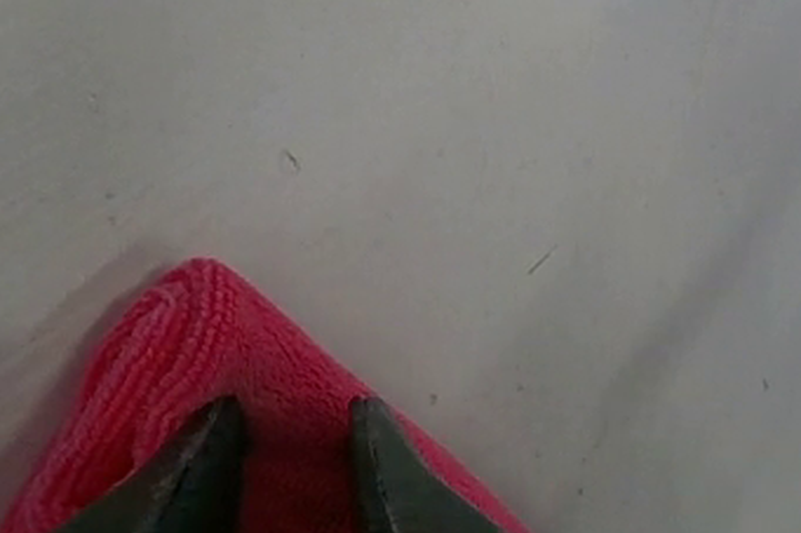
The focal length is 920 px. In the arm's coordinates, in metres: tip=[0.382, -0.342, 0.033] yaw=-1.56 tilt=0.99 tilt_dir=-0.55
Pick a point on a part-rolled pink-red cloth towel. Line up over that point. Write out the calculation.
Part-rolled pink-red cloth towel: at (200, 339)
Spot straight below the gripper: (290, 409)
Error right in the image ≈ -0.014 m
Error up in the image ≈ 0.012 m
Image right, in the arm's axes = (cos(yaw), sin(yaw)) = (cos(-1.56), sin(-1.56)) = (0.011, -1.000)
Image up, in the arm's axes = (-sin(yaw), cos(yaw)) = (1.000, 0.011)
Move = error right × image right + error up × image up = -0.014 × (0.011, -1.000) + 0.012 × (1.000, 0.011) = (0.012, 0.014) m
New position = tip + move = (0.382, -0.342) + (0.012, 0.014) = (0.394, -0.328) m
Distance to move = √(0.012² + 0.014²) = 0.018 m
Lined up to begin with (within 0.02 m)? 0.018 < 0.02, so yes
